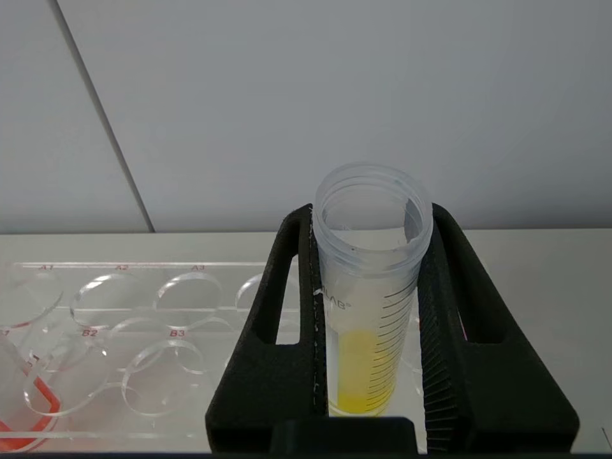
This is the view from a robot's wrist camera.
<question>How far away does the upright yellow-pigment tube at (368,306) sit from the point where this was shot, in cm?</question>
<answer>12.0</answer>
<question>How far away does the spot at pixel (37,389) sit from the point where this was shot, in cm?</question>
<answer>18.3</answer>
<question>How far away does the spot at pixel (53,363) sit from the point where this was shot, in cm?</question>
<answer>23.5</answer>
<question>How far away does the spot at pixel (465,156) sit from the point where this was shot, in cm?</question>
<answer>28.7</answer>
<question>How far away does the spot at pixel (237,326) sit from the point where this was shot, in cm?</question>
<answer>24.8</answer>
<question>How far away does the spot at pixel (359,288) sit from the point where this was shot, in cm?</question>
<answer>11.6</answer>
